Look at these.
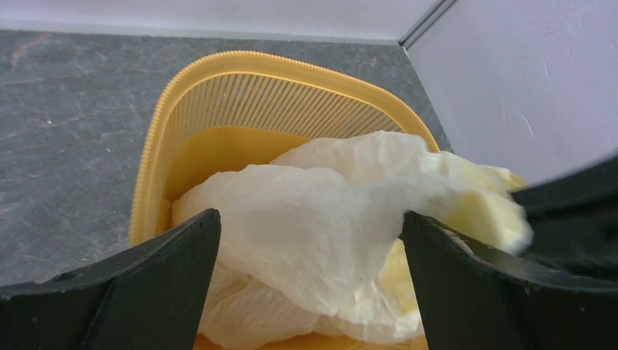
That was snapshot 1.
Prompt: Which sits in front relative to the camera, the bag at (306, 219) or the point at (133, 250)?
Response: the point at (133, 250)

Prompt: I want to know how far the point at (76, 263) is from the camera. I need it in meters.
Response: 0.39 meters

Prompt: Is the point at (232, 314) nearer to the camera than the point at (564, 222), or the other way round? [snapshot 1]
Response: the point at (564, 222)

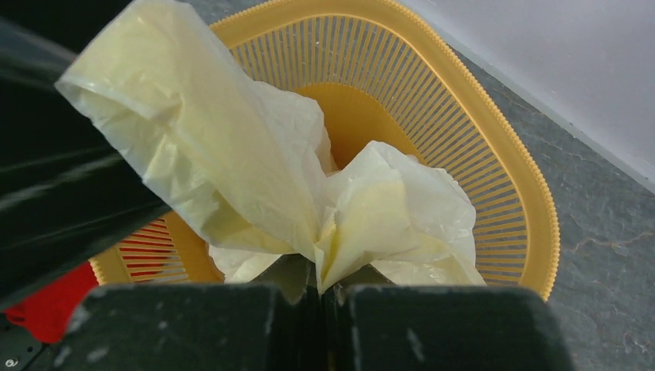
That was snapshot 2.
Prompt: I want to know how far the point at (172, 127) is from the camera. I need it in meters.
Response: 0.08 meters

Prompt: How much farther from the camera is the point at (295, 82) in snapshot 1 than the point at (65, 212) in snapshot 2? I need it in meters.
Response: 0.20 meters

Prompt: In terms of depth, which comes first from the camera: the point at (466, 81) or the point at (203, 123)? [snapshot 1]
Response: the point at (203, 123)

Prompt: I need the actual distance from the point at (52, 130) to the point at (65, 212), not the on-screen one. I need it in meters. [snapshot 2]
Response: 0.02 meters

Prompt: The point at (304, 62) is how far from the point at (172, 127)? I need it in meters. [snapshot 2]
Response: 0.22 meters

